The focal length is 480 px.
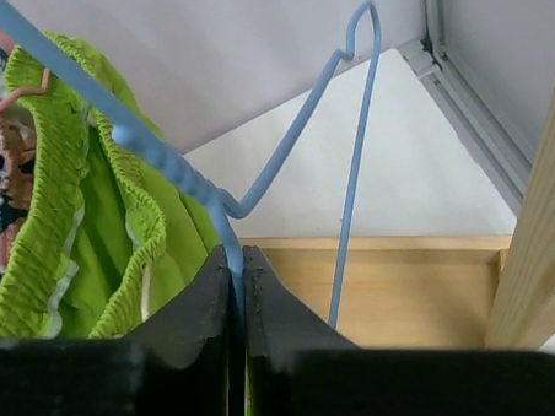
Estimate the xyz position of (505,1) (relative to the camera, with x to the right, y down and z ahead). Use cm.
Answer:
(23.1, -21.0, 50.0)

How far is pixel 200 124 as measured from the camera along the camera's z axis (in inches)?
27.51

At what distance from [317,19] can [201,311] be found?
600 mm

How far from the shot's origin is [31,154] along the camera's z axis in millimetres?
336

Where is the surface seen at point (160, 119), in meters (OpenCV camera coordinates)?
(-0.171, -0.125, 0.663)

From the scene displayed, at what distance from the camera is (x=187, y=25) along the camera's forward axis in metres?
0.567

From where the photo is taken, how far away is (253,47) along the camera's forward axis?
0.625 m

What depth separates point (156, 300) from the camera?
28.7 cm

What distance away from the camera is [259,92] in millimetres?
688

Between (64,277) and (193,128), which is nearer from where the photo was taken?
(64,277)

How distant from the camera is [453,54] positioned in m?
0.664

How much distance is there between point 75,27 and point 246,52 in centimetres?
21.7

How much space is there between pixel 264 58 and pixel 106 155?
0.366 metres

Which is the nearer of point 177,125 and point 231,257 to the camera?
point 231,257

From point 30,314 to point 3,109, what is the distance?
0.508 ft

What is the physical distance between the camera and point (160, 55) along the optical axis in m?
0.586
